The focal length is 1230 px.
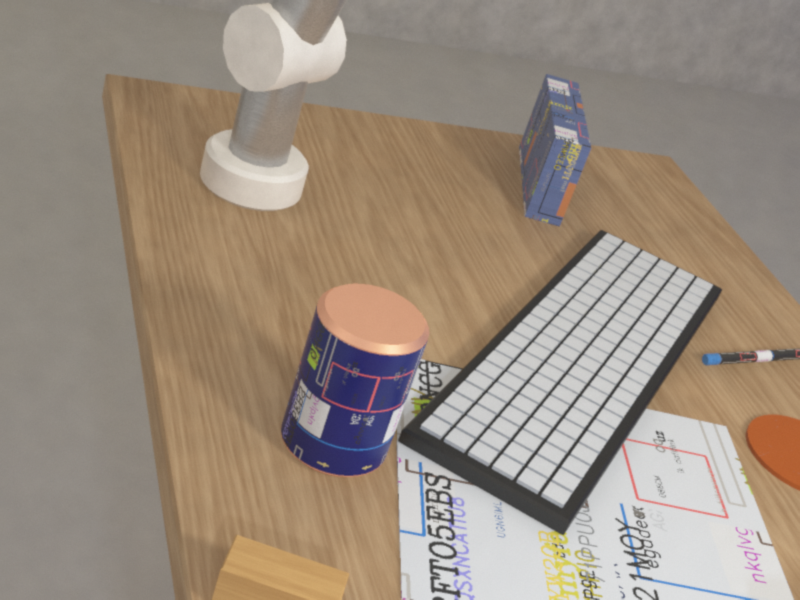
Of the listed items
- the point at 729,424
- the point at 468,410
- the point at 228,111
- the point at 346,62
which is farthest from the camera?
the point at 346,62

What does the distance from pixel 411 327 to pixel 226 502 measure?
0.16 metres

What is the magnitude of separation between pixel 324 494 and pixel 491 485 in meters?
0.12

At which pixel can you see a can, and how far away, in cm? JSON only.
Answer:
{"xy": [353, 379], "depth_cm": 76.3}

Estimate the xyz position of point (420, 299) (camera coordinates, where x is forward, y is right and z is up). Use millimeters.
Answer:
(1026, 17, 0)

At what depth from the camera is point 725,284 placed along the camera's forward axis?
47.69 inches

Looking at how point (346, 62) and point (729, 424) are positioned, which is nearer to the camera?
point (729, 424)

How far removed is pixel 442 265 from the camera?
108.4 cm

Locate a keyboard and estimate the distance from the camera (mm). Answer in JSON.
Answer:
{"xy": [565, 380], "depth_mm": 950}

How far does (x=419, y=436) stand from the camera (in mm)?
845

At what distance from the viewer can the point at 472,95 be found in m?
3.33

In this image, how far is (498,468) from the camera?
0.83 metres

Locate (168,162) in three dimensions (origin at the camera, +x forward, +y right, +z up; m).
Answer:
(1.101, -0.207, 0.123)

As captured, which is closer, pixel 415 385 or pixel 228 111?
pixel 415 385

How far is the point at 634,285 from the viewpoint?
111.7 cm

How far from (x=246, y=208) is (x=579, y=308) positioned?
301 mm

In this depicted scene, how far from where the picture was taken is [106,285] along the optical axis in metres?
2.12

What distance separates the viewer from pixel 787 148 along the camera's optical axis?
3.69 m

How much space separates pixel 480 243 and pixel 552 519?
378 mm
